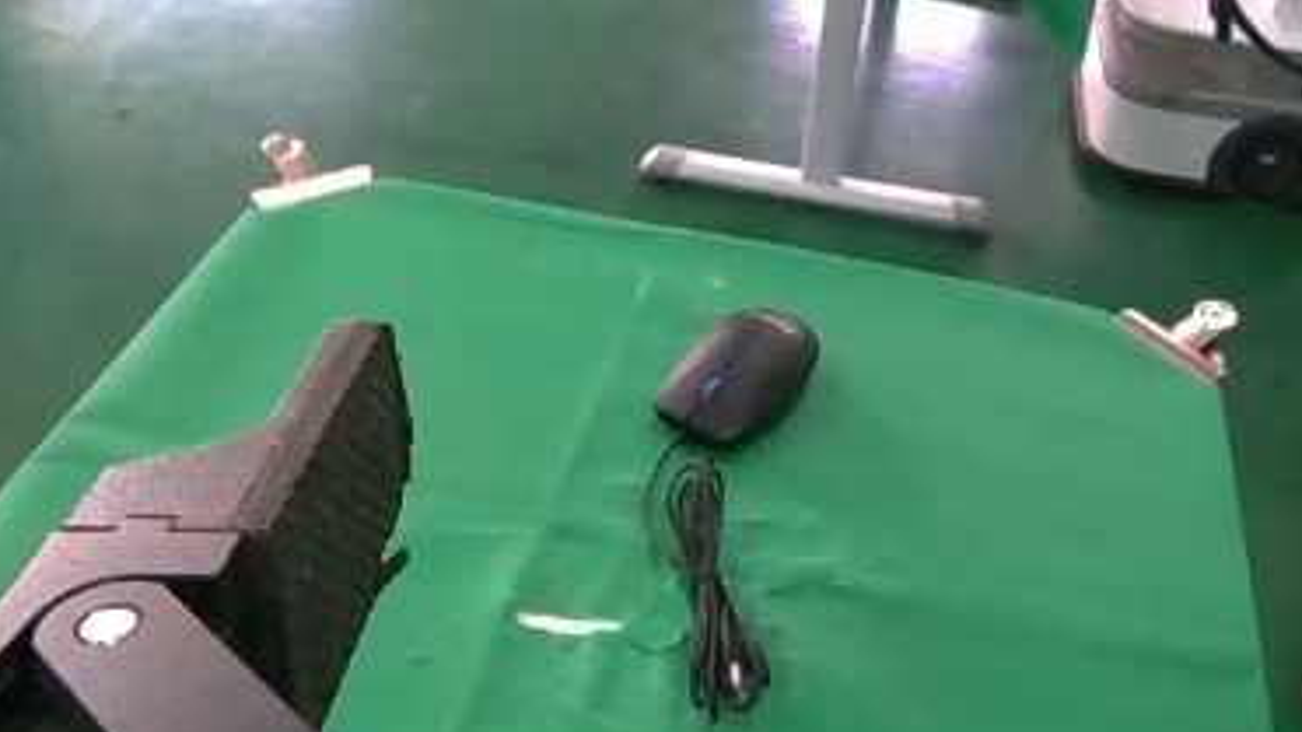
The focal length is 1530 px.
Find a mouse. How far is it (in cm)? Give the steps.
Pixel: (750, 362)
Edges: (700, 338), (780, 418)
Apparent size = √((780 - 700)² + (418 - 338)²) = 113 px
Real size ≈ 5.7 cm
Depth = focal length · real size / apparent size = 1530 · 5.7 / 113 = 77.2 cm
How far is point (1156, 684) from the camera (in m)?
0.66
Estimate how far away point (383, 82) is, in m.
2.26
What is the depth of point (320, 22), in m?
2.41
